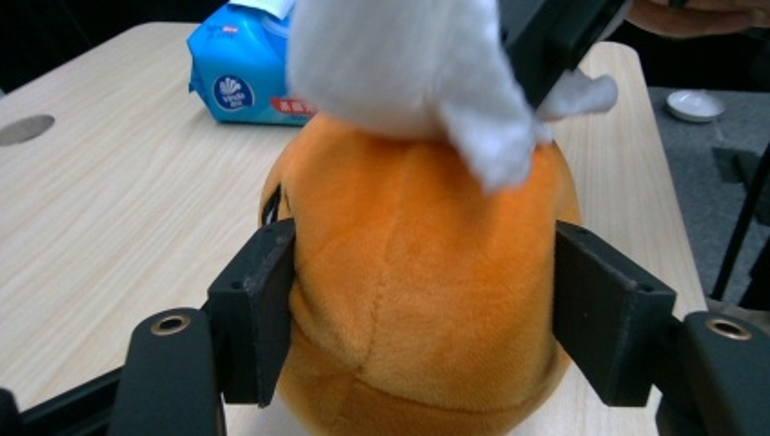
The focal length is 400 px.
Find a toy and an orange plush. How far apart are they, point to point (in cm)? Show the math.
Toy: pixel (418, 186), depth: about 7.8 cm
Orange plush: pixel (425, 355), depth: about 7.2 cm
Difference in the image plane: about 3.1 cm
Depth difference = 7.8 - 7.2 = 0.6 cm
Straight-line distance = sqrt(difference in the image plane^2 + depth difference^2) = sqrt(3.1^2 + 0.6^2) = 3.2 cm
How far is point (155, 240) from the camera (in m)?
0.243
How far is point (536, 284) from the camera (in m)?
0.079
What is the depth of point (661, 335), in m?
0.068
